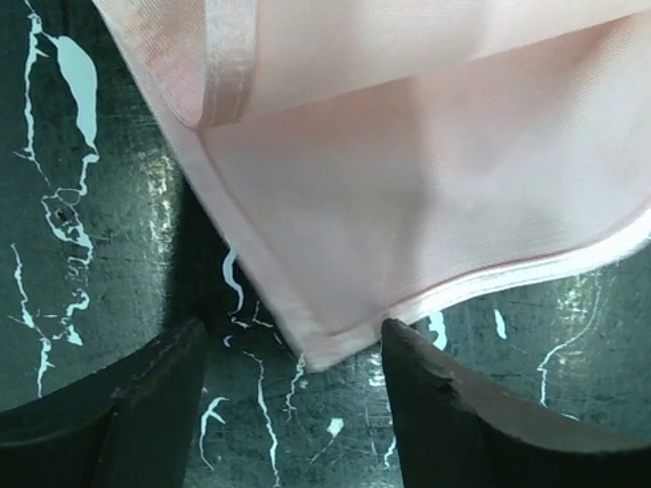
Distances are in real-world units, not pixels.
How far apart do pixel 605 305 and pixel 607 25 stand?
77mm

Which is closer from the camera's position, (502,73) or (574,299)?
(502,73)

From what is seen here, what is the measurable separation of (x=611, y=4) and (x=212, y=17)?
0.271ft

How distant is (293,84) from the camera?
0.096 m

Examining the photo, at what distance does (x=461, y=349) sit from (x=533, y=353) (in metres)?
0.022

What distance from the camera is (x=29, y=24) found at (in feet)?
0.407

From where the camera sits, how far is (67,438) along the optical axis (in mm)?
60

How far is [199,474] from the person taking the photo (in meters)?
0.163

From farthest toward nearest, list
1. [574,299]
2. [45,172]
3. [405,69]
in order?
[574,299] → [45,172] → [405,69]

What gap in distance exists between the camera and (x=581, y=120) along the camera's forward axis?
0.139 meters

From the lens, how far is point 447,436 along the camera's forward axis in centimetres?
8.9

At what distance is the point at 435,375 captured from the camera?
0.332 feet

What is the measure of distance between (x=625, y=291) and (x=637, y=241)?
0.051ft

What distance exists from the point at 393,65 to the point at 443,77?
0.118 ft

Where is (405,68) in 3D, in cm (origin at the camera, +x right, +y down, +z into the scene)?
(1.6, -3.5, 10.5)

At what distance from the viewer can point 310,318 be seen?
14.9 centimetres

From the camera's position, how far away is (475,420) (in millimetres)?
79

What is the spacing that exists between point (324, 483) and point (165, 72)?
133mm

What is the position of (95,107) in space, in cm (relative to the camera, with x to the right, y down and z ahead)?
(-5.9, -3.5, 13.0)

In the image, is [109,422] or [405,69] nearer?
[109,422]

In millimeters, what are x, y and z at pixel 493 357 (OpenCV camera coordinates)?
(51, 34, 158)

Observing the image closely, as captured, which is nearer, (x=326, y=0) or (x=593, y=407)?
(x=326, y=0)

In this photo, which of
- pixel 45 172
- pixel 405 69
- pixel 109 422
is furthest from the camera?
pixel 45 172
